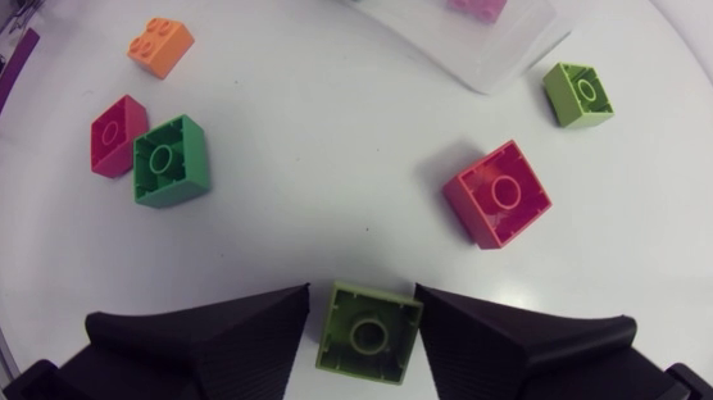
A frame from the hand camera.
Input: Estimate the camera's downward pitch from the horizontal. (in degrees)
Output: 79
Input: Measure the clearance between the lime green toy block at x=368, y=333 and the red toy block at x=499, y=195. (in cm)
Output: 3.1
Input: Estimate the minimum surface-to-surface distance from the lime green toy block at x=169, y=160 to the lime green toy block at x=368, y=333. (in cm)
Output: 6.6
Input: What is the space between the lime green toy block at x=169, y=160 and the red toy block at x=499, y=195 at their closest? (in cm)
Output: 9.8
